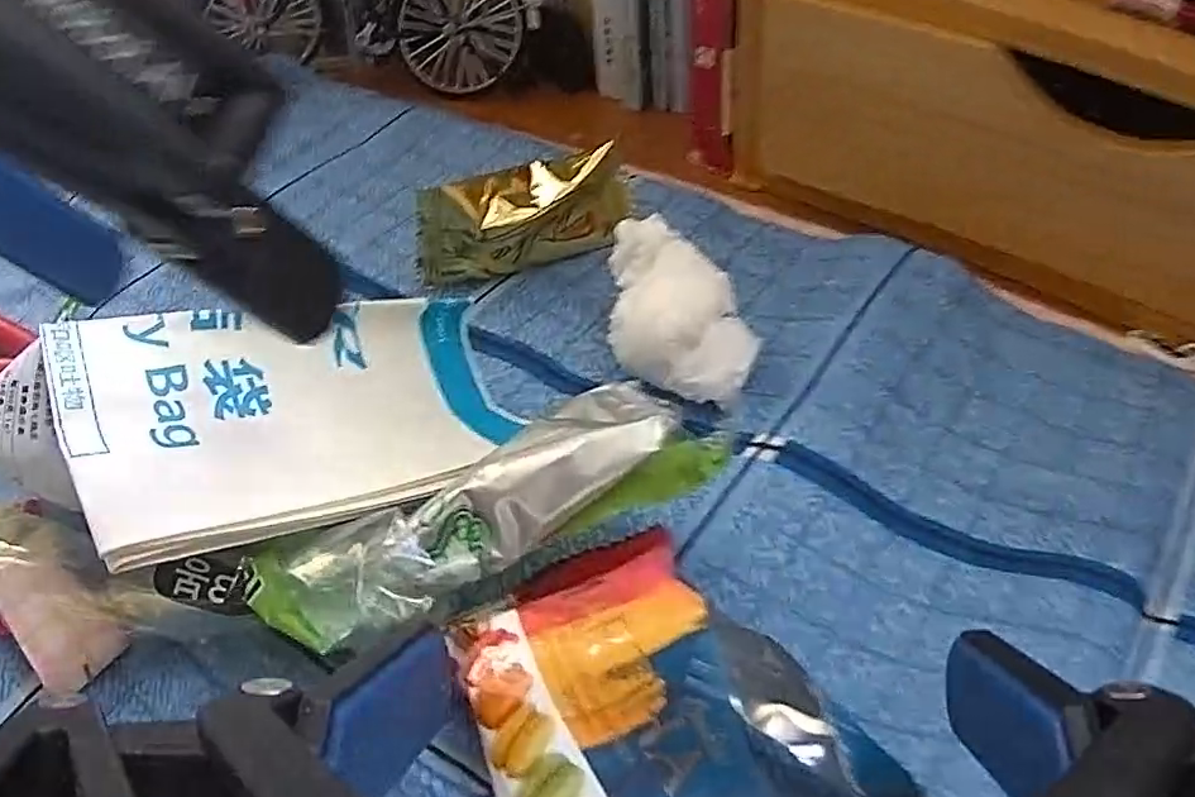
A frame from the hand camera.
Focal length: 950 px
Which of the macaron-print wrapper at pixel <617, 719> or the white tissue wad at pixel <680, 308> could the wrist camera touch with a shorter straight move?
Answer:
the macaron-print wrapper
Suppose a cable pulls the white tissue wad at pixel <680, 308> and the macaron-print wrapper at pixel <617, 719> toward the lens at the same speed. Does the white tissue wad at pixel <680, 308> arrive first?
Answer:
no
